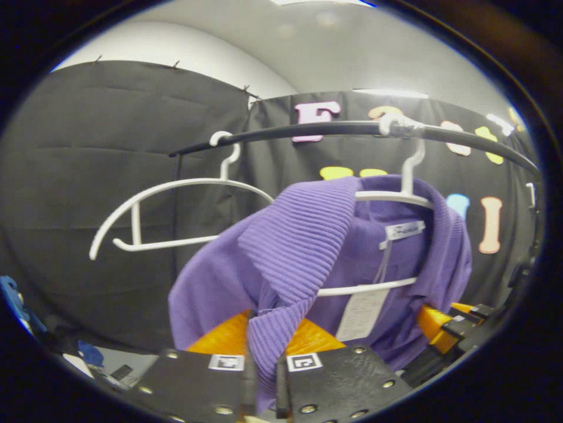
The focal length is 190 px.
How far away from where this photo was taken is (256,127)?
1.20m

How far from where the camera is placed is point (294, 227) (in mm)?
120

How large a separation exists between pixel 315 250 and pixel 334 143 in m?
1.01

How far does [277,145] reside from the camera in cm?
110.5

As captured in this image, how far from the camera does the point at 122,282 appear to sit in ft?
2.04

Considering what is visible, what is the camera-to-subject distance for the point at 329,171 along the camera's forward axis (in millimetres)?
939

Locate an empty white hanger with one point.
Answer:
[136, 223]

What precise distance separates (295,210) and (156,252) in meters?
0.95

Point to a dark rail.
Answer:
[352, 127]

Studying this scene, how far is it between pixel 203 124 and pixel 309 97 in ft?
2.46

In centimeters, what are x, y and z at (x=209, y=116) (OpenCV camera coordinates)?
(-44.9, -71.4, 101.8)

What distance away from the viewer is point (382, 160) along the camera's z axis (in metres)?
0.84

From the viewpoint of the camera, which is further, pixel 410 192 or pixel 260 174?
pixel 260 174

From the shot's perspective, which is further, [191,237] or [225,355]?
[191,237]

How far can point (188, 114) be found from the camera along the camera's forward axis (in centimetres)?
90.6

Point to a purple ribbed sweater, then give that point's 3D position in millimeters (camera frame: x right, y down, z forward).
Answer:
(294, 247), at (8, 24, 112)

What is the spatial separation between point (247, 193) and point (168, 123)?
0.69m

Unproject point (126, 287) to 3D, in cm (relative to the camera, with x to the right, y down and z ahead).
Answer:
(-77.6, 44.9, 63.7)

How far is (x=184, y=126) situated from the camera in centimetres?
89.6

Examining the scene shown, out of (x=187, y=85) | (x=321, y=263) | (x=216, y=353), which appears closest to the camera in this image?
(x=216, y=353)
